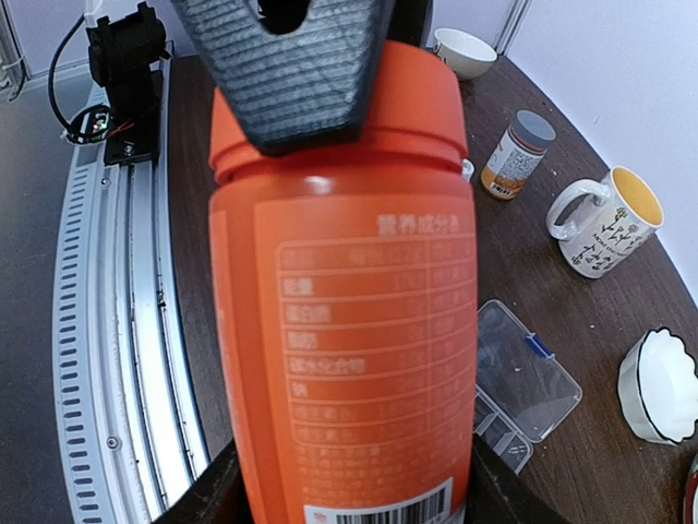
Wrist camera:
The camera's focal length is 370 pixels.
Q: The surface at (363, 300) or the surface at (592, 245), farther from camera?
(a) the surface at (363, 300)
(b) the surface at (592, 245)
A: (b)
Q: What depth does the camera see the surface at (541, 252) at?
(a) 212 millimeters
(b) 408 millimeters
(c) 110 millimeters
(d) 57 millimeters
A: (b)
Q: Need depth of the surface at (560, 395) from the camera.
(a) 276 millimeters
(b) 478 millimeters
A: (a)
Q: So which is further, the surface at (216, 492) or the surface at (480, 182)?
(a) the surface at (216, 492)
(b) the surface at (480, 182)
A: (b)
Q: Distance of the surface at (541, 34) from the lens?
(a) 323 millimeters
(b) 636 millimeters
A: (b)
